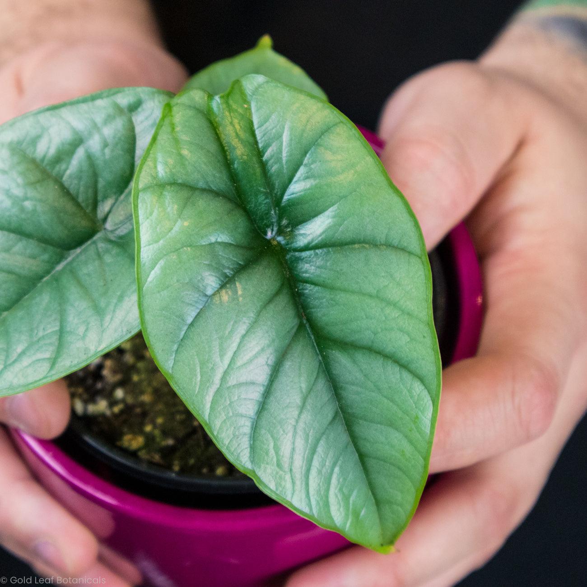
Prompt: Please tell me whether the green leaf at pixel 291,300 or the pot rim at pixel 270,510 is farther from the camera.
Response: the pot rim

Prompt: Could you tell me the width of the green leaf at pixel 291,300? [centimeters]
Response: 5.7 cm

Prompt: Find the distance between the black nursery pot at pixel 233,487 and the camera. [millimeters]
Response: 217 mm

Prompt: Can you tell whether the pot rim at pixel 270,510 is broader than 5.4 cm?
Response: yes

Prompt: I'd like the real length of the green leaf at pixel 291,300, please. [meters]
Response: 0.096 m

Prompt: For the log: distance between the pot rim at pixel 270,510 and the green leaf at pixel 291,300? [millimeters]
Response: 60 mm

